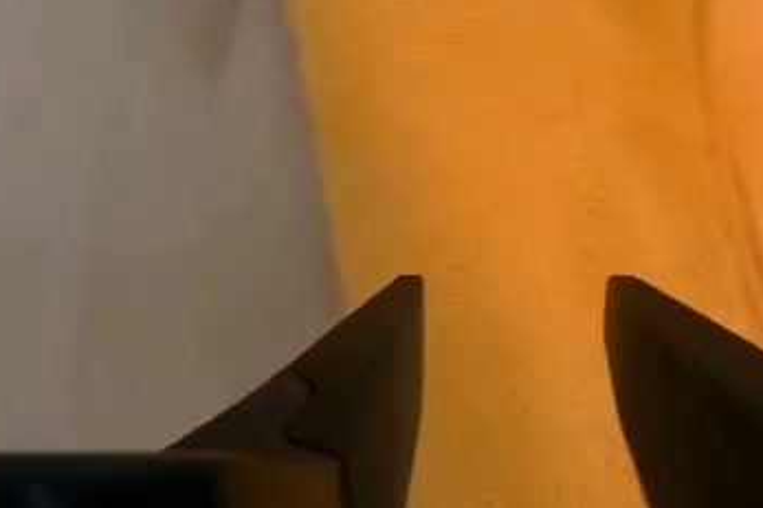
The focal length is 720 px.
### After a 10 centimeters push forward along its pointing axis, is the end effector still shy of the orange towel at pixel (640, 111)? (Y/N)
N

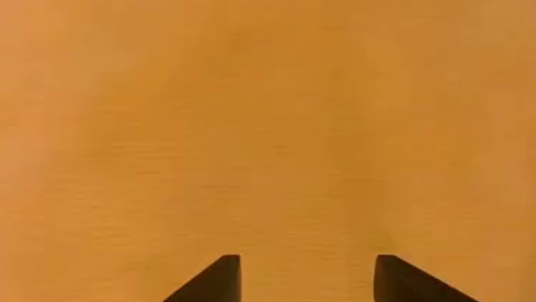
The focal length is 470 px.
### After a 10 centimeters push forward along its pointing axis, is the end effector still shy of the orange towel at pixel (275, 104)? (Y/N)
N

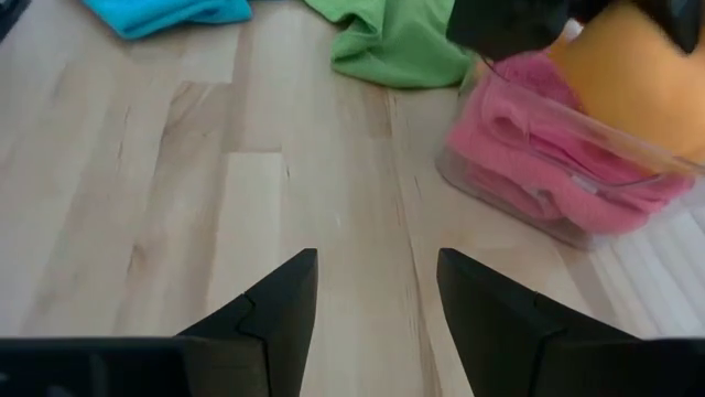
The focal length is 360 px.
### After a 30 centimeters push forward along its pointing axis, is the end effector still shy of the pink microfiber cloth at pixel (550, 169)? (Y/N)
N

